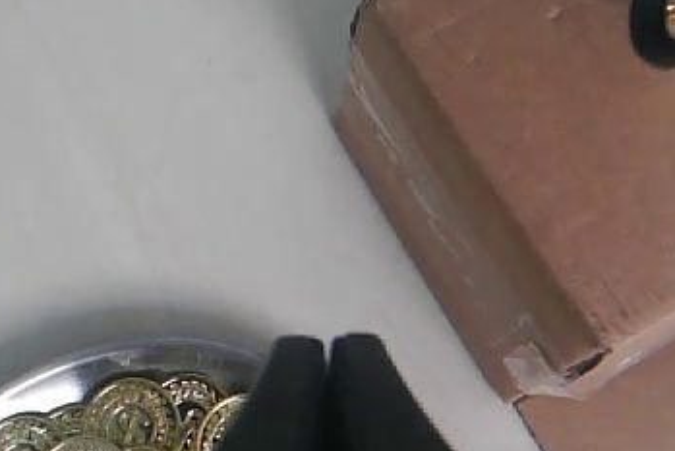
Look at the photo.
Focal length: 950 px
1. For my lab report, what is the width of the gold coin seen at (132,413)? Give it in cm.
3.1 centimeters.
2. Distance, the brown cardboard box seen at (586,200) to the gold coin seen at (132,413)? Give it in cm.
17.4 centimeters.
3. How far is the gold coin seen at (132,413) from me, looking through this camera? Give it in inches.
13.3 inches.
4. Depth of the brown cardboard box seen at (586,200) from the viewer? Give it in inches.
11.1 inches.
